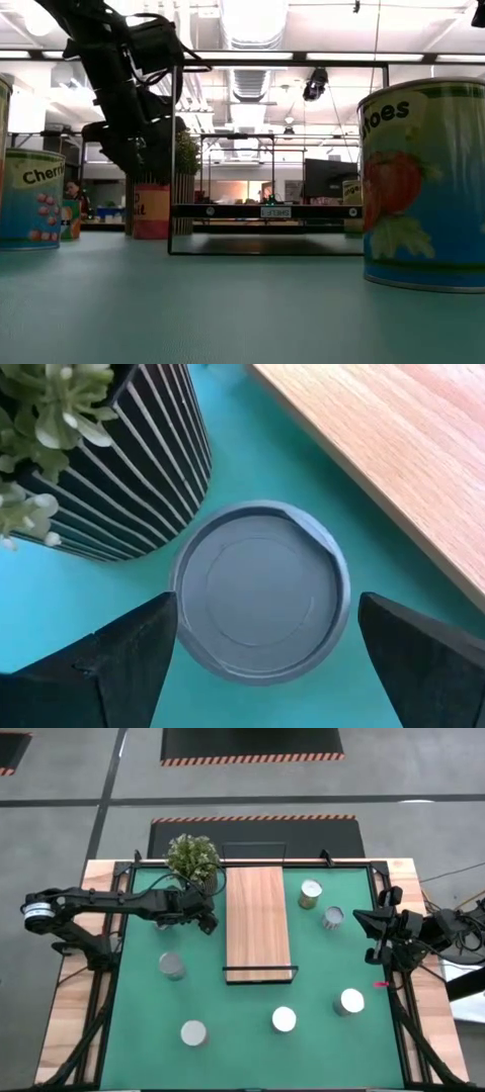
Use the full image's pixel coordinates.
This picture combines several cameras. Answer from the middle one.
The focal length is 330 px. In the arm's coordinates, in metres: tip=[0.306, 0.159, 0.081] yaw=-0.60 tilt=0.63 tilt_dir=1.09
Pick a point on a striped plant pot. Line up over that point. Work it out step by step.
Striped plant pot: pixel (131, 475)
Going straight down, the gripper lands at: (269, 609)
Error right in the picture ~ -0.052 m
Error up in the picture ~ 0.052 m
Picture right, in the arm's axes = (cos(yaw), sin(yaw)) = (cos(-0.60), sin(-0.60)) = (0.825, -0.565)
Picture up, in the arm's axes = (-sin(yaw), cos(yaw)) = (0.565, 0.825)
Move = error right * picture right + error up * picture up = -0.052 * (0.825, -0.565) + 0.052 * (0.565, 0.825) = (-0.014, 0.072) m
New position = tip + move = (0.306, 0.159) + (-0.014, 0.072) = (0.292, 0.231) m
Distance to move = sqrt((-0.014)**2 + 0.072**2) = 0.073 m
Lined up already (within 0.02 m)? 0.073 >= 0.02, so no
